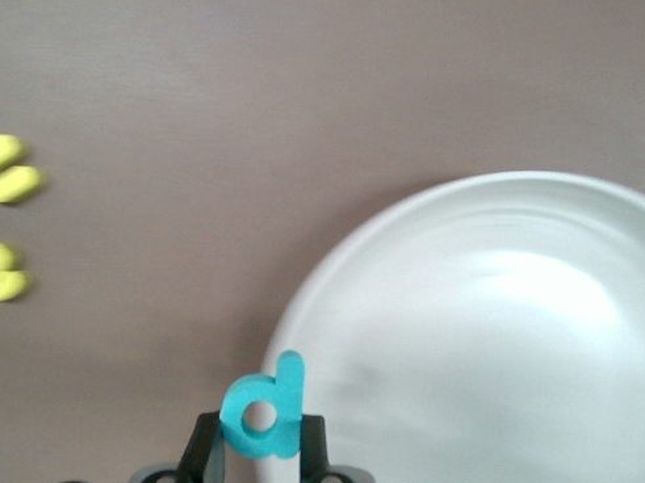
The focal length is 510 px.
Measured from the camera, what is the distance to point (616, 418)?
0.720 ft

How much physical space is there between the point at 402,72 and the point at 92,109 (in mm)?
128

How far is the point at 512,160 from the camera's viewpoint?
0.22m

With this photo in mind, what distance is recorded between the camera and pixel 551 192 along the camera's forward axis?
0.20 m

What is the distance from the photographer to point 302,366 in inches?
6.06

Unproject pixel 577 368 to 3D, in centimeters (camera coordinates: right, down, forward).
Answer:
(10.8, 5.4, 21.8)

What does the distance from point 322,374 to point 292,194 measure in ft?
0.25

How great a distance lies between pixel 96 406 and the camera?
21.3 cm

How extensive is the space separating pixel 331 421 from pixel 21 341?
137 millimetres

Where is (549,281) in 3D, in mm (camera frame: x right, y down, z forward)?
(94, 17, 214)

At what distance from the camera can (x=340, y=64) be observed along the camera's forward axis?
210 mm

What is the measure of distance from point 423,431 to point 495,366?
4.1cm

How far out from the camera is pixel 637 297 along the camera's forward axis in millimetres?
213

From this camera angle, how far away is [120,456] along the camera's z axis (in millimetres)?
215

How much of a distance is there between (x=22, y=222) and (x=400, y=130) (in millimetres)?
162

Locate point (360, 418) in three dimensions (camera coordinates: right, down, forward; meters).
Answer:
(0.016, 0.075, 0.213)

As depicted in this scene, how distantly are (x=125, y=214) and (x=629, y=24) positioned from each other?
22.1cm

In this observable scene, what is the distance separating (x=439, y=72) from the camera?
212mm
